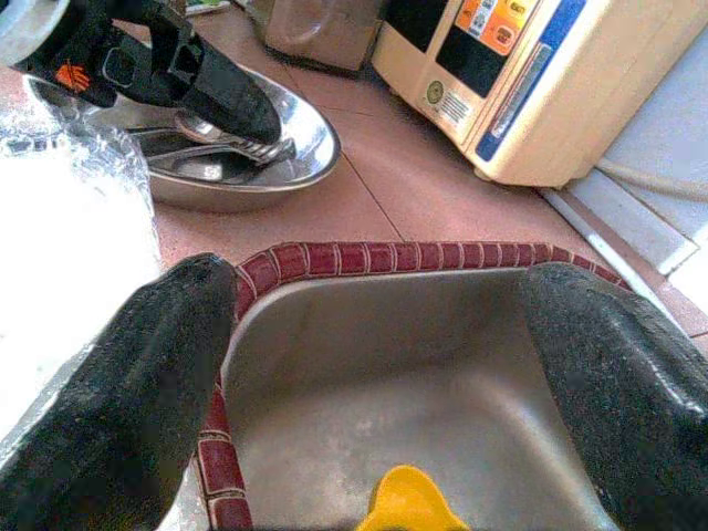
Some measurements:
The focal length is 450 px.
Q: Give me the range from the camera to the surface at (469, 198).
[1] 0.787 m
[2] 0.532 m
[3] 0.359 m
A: 3
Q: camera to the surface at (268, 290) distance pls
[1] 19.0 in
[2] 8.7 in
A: 2
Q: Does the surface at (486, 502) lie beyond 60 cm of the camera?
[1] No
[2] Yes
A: 1
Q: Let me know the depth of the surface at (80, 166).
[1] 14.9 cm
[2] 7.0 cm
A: 1
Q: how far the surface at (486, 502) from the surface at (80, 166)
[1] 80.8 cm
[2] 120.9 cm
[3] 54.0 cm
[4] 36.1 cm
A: 4
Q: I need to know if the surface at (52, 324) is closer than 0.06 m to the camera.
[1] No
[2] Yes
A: 1
